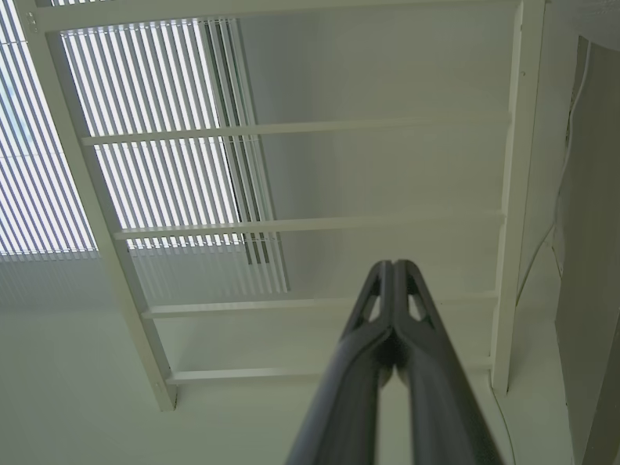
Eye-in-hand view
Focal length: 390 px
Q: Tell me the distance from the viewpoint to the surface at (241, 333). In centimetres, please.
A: Estimated at 109.8 cm.
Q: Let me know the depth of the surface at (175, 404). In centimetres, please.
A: The surface at (175, 404) sits about 110.1 cm away.
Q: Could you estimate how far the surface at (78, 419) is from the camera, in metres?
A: Looks like 1.146 m.
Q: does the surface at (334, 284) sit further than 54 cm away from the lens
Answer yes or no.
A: yes
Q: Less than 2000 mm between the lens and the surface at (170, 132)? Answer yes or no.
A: yes
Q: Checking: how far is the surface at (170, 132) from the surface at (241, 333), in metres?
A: Approximately 0.553 m.
